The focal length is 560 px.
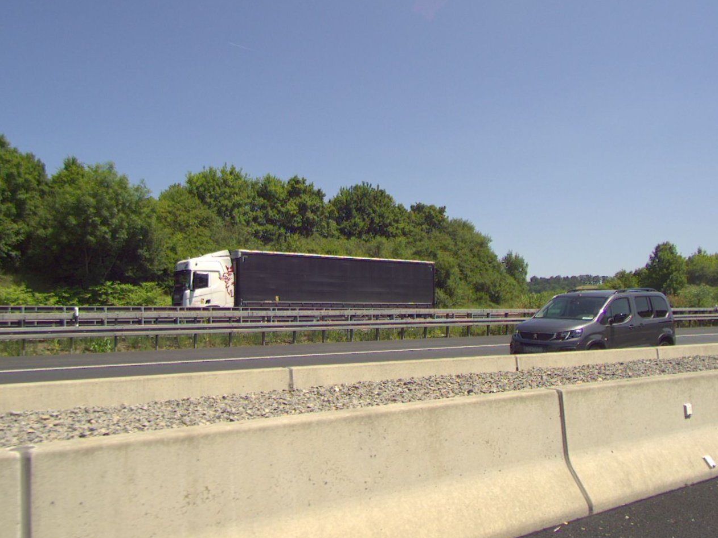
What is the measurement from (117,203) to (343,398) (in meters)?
34.7

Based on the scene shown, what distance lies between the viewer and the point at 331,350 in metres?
16.1

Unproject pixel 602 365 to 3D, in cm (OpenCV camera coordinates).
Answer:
(318, 124, 776)

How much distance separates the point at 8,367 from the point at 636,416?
12.0m

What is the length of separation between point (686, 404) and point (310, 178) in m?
54.9

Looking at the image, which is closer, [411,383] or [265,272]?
[411,383]

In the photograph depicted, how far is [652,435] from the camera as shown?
16.4ft

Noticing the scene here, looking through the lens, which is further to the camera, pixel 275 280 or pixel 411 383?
pixel 275 280

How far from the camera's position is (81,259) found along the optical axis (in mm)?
35802

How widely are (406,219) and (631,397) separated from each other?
2484 inches

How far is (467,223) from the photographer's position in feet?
221

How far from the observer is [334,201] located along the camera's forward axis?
58.8 m

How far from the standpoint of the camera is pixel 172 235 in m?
41.4

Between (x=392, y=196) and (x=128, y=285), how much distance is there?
105 ft

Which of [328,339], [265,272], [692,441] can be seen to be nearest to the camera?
[692,441]

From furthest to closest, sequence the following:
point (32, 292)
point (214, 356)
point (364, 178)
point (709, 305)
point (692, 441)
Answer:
point (364, 178), point (709, 305), point (32, 292), point (214, 356), point (692, 441)

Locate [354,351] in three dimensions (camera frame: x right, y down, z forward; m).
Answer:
(-0.16, 2.27, 16.02)

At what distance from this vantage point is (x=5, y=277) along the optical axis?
113ft

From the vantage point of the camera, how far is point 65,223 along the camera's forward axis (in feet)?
116

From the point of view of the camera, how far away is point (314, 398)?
15.9 ft

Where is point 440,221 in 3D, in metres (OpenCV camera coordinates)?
(9.29, -5.29, 66.97)

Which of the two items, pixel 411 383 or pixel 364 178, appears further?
pixel 364 178

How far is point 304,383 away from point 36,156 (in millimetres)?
47306
